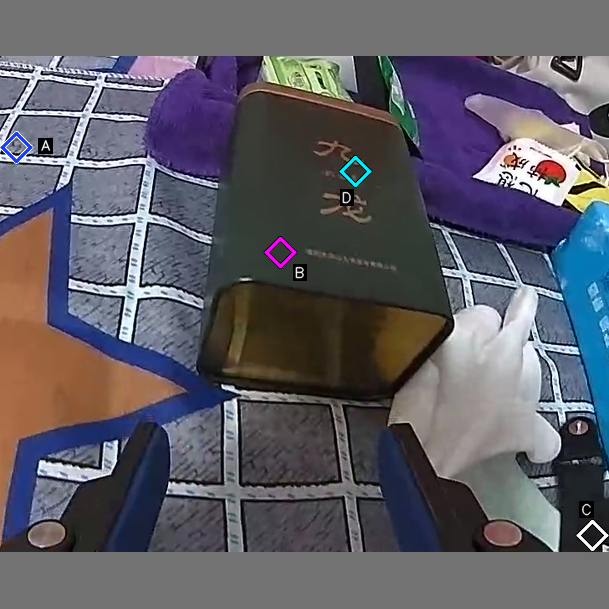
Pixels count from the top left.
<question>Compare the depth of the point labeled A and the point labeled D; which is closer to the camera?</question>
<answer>The point labeled D.</answer>
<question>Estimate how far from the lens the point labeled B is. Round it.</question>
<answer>Approx. 6 inches.</answer>
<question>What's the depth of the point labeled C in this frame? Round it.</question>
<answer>Approx. 7 inches.</answer>
